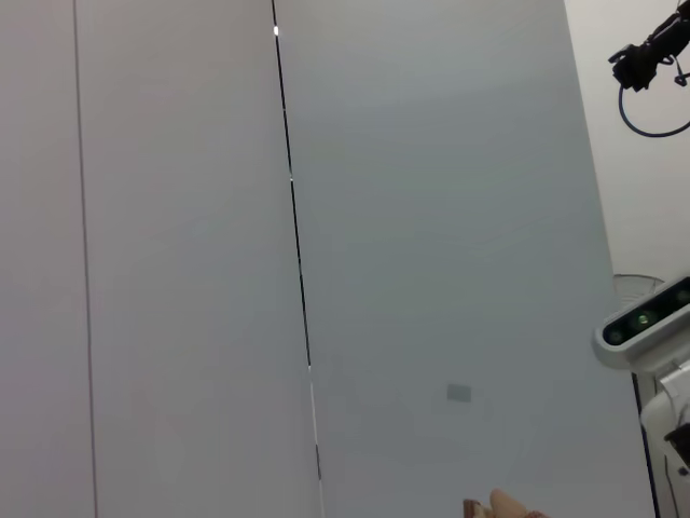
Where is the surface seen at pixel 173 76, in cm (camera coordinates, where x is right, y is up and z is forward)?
(-17.9, 20.2, 71.9)

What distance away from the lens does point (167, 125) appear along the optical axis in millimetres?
694

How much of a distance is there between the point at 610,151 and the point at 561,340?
5.775 ft

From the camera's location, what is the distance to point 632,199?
231.9cm

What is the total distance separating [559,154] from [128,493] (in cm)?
62.5

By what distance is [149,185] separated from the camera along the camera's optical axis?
649mm

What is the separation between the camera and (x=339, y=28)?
963 millimetres

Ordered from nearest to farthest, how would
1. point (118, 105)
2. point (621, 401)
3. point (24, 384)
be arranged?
1. point (24, 384)
2. point (118, 105)
3. point (621, 401)

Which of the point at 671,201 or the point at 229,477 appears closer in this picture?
the point at 229,477

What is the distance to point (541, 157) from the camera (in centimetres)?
83.9

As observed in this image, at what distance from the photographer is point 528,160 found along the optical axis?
84.5 cm

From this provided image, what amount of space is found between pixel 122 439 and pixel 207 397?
13.5cm

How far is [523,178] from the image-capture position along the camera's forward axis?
2.772 feet

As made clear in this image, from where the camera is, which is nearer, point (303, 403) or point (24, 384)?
point (24, 384)

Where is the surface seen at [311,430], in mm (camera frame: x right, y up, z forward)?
(-37, -235, 918)

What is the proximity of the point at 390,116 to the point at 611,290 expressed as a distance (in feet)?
1.22

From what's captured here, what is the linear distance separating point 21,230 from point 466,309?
0.55 m

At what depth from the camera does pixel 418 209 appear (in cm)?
89.2

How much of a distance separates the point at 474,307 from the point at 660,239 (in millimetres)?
1707

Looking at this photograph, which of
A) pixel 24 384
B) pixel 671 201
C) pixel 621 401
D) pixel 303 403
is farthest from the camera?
pixel 671 201

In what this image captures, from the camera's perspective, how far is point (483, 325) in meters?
0.85

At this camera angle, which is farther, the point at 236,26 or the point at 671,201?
the point at 671,201

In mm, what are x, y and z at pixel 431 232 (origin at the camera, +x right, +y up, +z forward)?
(126, 40, 883)
